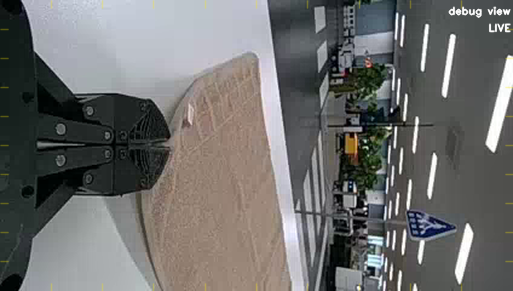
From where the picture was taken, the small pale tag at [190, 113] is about thirty centimetres away.
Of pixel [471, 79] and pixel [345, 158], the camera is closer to pixel [471, 79].
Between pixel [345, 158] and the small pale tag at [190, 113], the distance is one thousand one hundred seventeen centimetres.
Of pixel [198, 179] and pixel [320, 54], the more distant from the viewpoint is pixel [320, 54].
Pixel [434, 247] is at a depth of six hundred centimetres.
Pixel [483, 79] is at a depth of three hundred eighty-seven centimetres.
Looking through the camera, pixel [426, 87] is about seven hundred twelve centimetres away.
